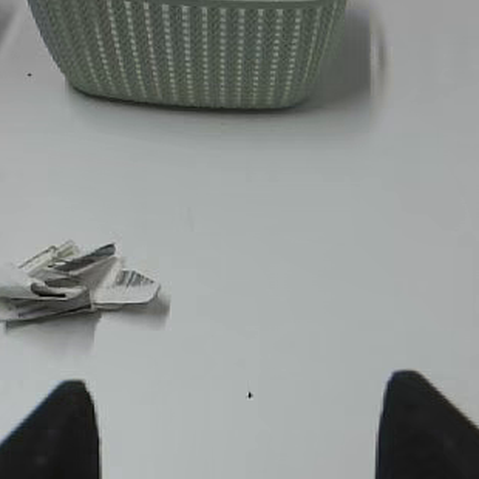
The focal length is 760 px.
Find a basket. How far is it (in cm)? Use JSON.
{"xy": [192, 20], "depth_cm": 44.5}
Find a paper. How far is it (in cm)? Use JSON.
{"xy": [62, 281], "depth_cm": 40.4}
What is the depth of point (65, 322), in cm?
40.6
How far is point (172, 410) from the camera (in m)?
0.374
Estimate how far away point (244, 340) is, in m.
0.399
